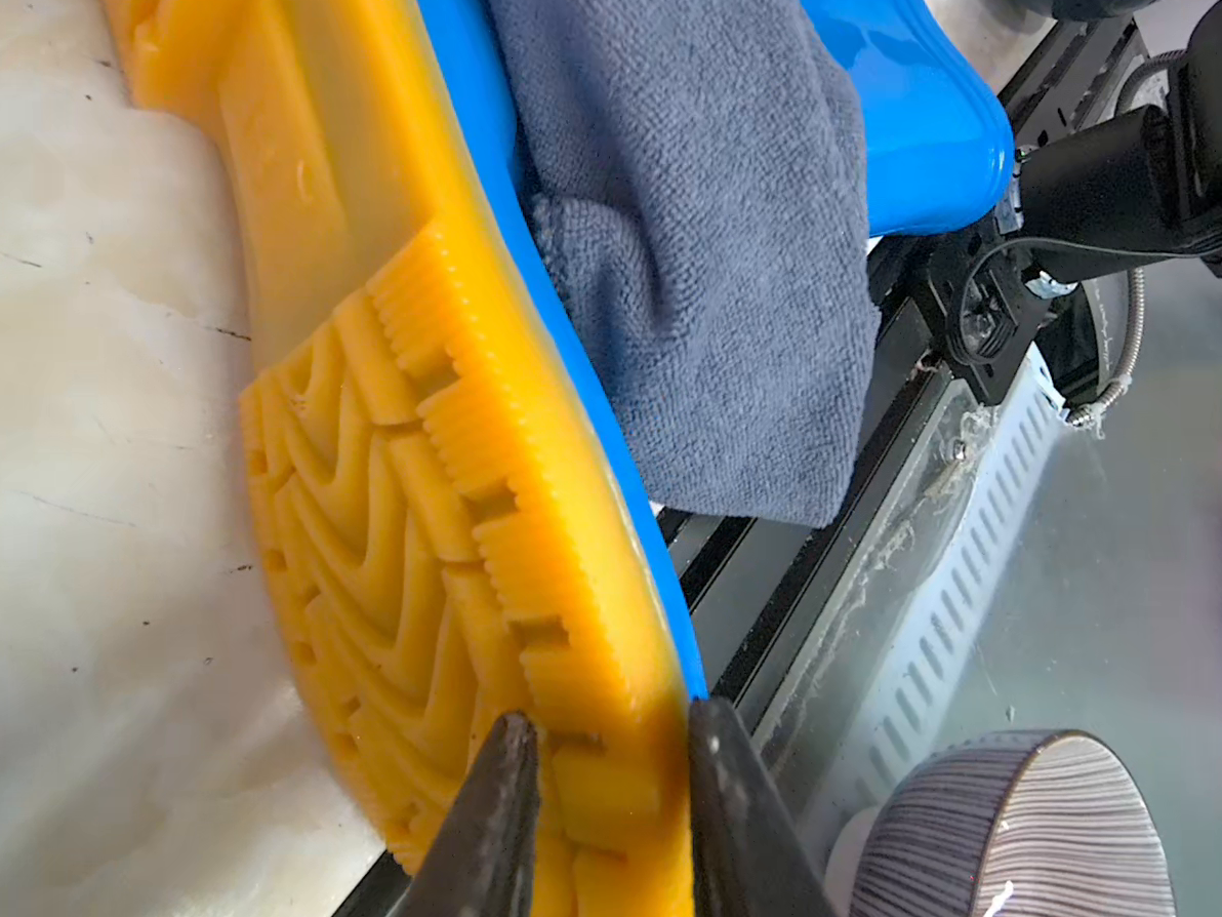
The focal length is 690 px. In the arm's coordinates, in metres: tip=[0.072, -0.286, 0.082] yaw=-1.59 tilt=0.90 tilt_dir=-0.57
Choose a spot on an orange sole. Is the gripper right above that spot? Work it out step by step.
Orange sole: pixel (373, 305)
Spot straight below the gripper: (598, 752)
Error right in the picture ~ -0.035 m
Error up in the picture ~ 0.056 m
Picture right, in the arm's axes = (cos(yaw), sin(yaw)) = (cos(-1.59), sin(-1.59)) = (-0.019, -1.000)
Picture up, in the arm's axes = (-sin(yaw), cos(yaw)) = (1.000, -0.019)
Move = error right * picture right + error up * picture up = -0.035 * (-0.019, -1.000) + 0.056 * (1.000, -0.019) = (0.057, 0.034) m
New position = tip + move = (0.072, -0.286) + (0.057, 0.034) = (0.129, -0.252) m
Length of the move = sqrt(0.057**2 + 0.034**2) = 0.066 m
Lined up (within 0.02 m)? 0.066 >= 0.02, so no
